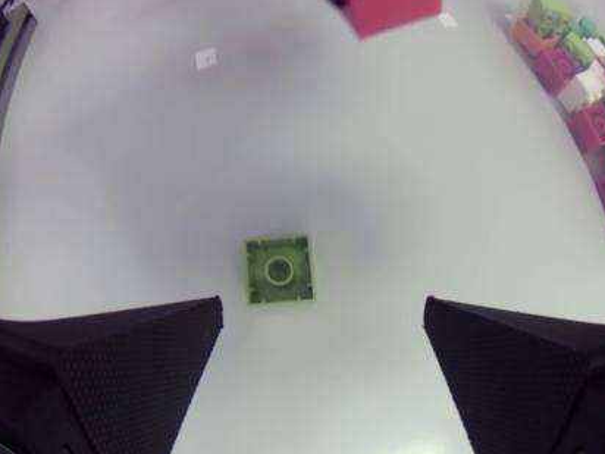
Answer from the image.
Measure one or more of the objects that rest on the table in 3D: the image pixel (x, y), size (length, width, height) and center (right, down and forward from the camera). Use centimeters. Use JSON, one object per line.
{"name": "green toy block", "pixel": [278, 269], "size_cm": [3.2, 3.1, 2.2], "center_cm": [-1.1, 2.1, 16.3]}

